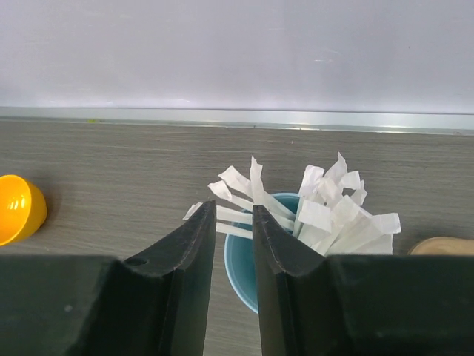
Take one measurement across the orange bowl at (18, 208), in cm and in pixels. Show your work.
True size: about 9.3 cm
Edges: (24, 179), (24, 239)
Size in pixels = 239 - 179 = 60 px
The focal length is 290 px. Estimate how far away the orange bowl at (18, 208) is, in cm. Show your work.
Depth = focal length * true size / size in pixels = 290 * 9.3 / 60 = 45.0 cm
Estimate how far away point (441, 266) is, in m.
0.03
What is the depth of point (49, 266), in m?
0.03
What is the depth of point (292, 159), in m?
0.41
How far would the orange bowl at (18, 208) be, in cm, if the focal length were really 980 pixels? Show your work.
Depth = focal length * true size / size in pixels = 980 * 9.3 / 60 = 151.9 cm
